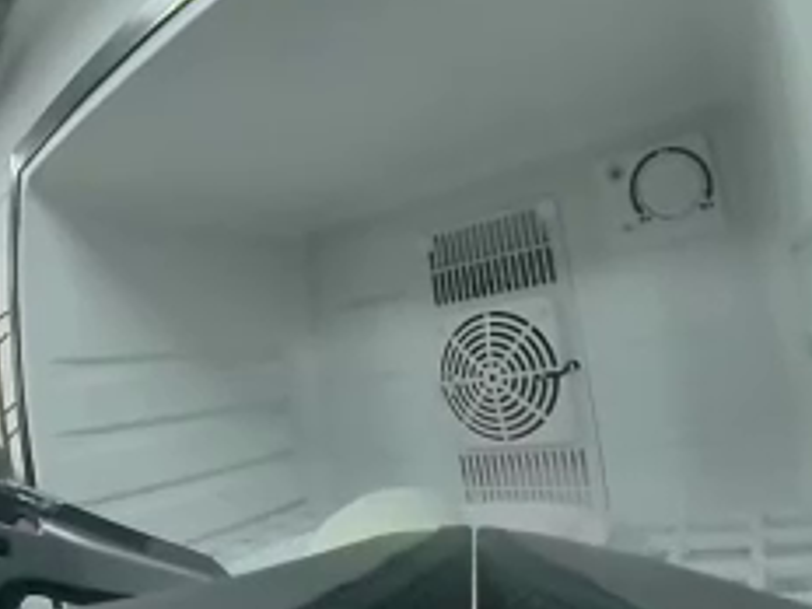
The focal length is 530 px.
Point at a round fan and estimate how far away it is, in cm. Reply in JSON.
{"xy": [498, 372], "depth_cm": 31.7}
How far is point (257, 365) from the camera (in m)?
0.37
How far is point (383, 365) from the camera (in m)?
0.37
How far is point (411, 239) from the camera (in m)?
0.36
